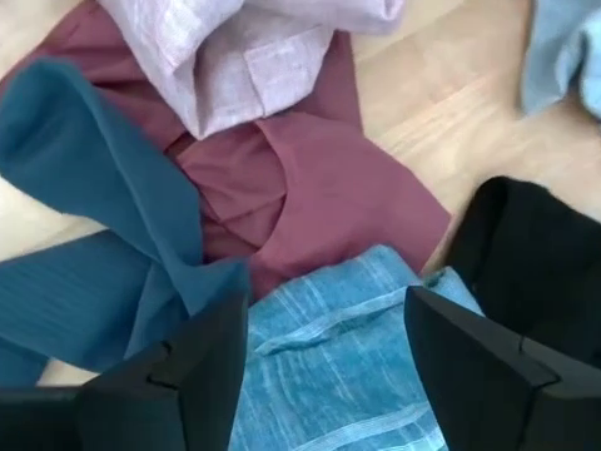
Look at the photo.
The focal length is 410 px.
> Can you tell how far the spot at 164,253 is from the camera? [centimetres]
20.1 centimetres.
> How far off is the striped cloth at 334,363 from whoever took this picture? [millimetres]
220 millimetres.
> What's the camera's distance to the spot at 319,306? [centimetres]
22.7 centimetres.
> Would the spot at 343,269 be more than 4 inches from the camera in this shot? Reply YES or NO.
YES.
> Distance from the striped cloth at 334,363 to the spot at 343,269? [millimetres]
52 millimetres.
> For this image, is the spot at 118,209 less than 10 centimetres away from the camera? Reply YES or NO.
NO.
